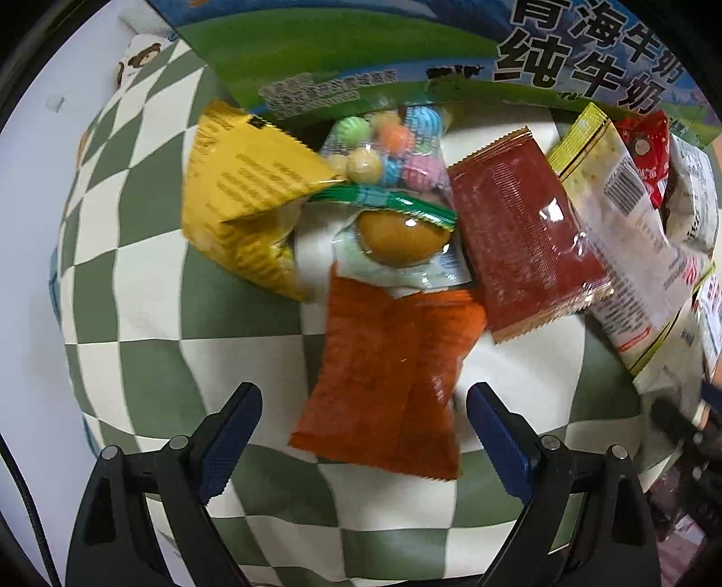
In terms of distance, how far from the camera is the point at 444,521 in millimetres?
130

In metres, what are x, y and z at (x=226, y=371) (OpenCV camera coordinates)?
(-0.078, 0.038, 0.142)

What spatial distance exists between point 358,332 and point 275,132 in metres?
0.09

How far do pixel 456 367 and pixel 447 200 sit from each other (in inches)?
2.97

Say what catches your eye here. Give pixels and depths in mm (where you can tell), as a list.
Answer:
- printed carton [361,54]
- wrapped bun [397,239]
- yellow packet [244,203]: 88 mm
- dark red packet [524,235]: 105 mm
- green-and-white checked cloth [136,271]: 148 mm
- orange packet [388,375]

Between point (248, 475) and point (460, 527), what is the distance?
0.477 ft

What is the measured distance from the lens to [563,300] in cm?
9.8

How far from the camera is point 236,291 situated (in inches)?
5.43

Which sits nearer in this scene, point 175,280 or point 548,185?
point 548,185

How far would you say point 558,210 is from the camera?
9.6 cm

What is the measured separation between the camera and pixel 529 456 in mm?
62

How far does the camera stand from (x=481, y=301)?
4.66 inches

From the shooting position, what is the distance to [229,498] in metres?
0.15

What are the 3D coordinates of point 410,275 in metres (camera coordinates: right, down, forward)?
(0.022, -0.013, 0.126)

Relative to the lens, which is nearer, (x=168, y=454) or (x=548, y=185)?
(x=168, y=454)

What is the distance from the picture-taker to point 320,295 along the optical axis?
5.28 inches

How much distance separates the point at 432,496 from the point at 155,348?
200mm

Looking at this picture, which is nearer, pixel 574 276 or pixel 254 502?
pixel 574 276
